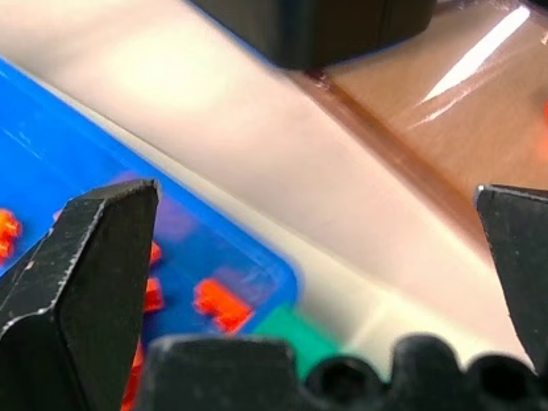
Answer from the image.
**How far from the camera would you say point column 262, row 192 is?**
about 34.0 cm

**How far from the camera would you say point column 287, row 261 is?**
about 22.5 cm

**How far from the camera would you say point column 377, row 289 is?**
about 29.1 cm

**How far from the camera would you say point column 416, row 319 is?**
about 27.8 cm

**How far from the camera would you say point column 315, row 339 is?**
about 19.7 cm

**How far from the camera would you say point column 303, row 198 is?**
about 34.0 cm

